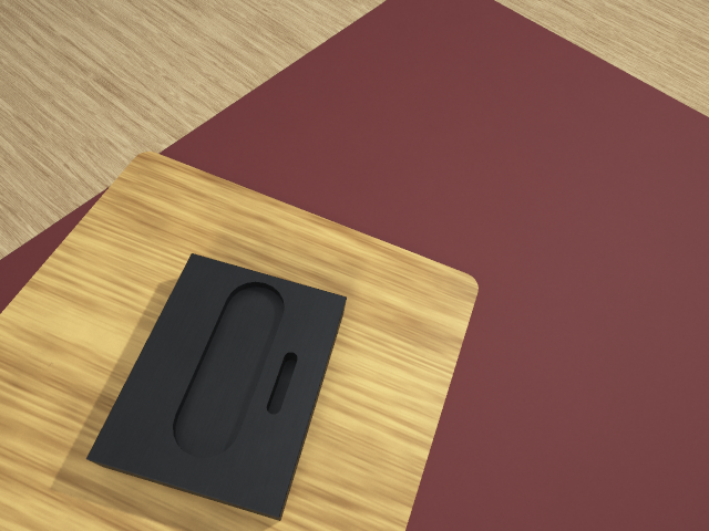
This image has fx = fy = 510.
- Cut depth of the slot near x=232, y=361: 0.3 inches
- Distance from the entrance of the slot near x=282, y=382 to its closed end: 0.6 inches
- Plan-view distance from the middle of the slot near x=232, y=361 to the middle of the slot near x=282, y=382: 1.5 inches
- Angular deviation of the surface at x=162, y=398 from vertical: 90°
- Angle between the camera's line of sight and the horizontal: 60°
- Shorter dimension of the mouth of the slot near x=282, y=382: 0.4 inches
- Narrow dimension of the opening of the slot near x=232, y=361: 1.7 inches
